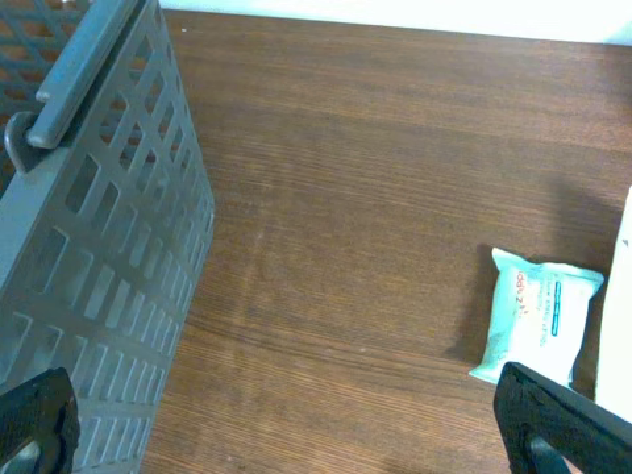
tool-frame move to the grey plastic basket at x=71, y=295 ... Left: 9.1 cm, down: 2.9 cm, forward: 8.1 cm
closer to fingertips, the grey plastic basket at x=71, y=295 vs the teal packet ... The grey plastic basket
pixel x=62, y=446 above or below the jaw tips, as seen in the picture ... Below
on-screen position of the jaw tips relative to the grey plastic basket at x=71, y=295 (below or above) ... Below
